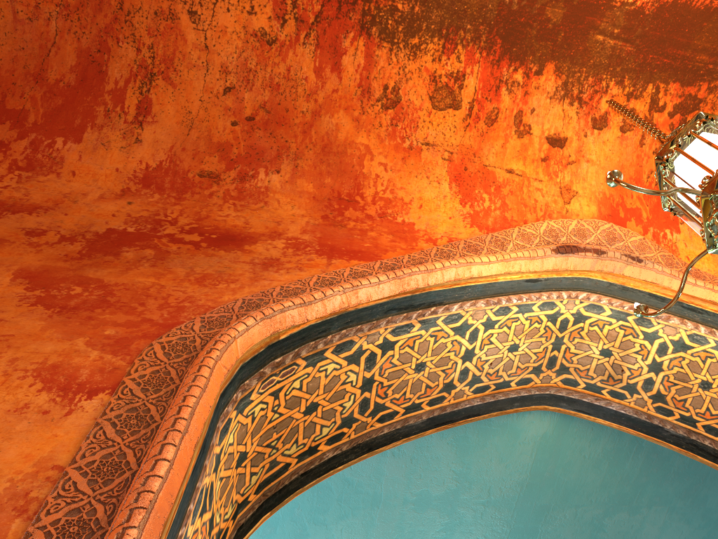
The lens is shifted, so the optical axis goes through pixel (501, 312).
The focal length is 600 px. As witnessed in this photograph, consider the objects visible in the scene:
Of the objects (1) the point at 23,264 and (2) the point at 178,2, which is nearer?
(1) the point at 23,264

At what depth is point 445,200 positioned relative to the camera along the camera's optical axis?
372 centimetres

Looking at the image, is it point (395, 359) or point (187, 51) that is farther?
point (187, 51)

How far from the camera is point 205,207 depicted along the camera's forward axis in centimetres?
323

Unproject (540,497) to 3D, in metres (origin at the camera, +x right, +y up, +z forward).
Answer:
(0.33, -1.51, 4.87)

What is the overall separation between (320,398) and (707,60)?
10.8ft

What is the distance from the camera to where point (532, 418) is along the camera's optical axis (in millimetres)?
4413

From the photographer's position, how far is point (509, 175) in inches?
155

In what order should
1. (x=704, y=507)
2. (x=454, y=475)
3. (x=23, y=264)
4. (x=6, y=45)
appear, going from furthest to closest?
(x=704, y=507) > (x=454, y=475) > (x=6, y=45) > (x=23, y=264)

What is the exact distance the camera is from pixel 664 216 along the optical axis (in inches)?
164

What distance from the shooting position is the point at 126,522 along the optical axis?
1484 millimetres

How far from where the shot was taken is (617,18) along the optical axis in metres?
3.77

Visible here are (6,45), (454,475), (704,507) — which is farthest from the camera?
(704,507)

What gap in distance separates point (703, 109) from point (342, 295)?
9.69 ft

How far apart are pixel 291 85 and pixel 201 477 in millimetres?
2552

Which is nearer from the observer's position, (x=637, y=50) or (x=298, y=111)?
(x=298, y=111)

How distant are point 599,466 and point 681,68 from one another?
3.01 metres

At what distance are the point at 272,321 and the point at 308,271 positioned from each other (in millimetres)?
565

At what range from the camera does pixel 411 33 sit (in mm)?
3699

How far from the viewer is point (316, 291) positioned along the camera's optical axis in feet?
8.69

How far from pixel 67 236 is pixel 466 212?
2040mm

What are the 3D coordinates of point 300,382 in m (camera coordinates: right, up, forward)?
(-0.94, -0.33, 2.79)

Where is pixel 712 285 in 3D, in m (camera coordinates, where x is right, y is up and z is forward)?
(1.30, 0.16, 3.72)
